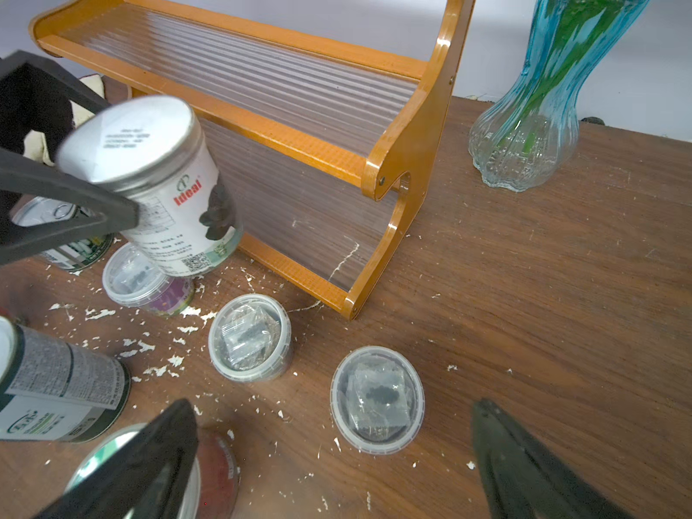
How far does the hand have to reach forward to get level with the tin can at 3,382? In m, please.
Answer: ~0.069 meters
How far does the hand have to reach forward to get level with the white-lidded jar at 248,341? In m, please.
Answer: ~0.127 meters
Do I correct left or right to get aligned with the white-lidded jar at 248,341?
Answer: Left
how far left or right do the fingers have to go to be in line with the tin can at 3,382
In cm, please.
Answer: 21.3 centimeters to the left
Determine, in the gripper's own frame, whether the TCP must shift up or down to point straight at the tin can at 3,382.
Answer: Down
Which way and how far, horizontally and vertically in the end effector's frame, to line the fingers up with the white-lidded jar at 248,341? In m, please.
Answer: 0.071 meters to the left / 0.086 meters down
